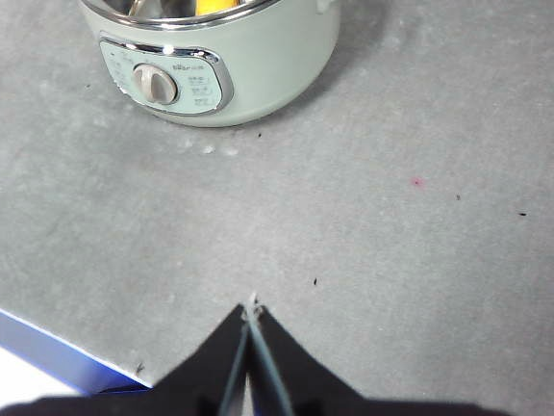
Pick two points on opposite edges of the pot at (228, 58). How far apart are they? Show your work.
True size ≈ 20.5 cm
Edge pixels: (105, 64), (325, 64)
Size in pixels = 325 - 105 = 220 px
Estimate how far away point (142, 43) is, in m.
0.346
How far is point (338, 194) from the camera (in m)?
0.401
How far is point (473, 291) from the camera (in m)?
0.348
